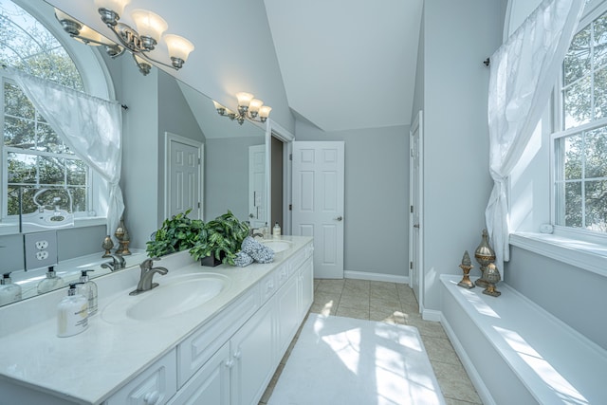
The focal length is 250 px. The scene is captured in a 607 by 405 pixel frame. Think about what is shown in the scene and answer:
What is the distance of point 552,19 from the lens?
1.50 meters

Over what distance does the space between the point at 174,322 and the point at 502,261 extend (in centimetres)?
238

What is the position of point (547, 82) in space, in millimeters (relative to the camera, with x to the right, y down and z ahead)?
(1499, -733, 1530)

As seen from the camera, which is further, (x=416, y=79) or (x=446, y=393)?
(x=416, y=79)

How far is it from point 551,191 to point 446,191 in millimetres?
703

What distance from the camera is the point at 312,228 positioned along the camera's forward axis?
361 cm

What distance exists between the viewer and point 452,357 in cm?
188

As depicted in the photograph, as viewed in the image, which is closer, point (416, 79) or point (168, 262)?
point (168, 262)

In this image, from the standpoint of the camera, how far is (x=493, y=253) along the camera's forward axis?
2.07 meters

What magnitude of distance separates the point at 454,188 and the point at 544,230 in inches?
27.4

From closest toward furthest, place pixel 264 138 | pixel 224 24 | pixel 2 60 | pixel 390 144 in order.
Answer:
pixel 2 60 < pixel 224 24 < pixel 264 138 < pixel 390 144

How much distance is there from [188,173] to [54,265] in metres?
0.82

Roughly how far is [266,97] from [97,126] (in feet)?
6.64

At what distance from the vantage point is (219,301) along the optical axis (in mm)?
1034

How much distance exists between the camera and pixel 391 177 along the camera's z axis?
3488 mm

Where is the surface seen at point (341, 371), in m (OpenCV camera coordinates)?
(0.26, 1.16, 1.72)

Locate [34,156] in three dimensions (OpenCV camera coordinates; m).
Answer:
(-0.93, -0.16, 0.86)

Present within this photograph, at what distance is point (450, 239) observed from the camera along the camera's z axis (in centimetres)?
234

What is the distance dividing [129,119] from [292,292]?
154 centimetres

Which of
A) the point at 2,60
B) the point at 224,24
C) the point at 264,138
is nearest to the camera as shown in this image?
the point at 2,60

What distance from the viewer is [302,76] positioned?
3168mm

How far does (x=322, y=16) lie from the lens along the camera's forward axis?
8.65 feet
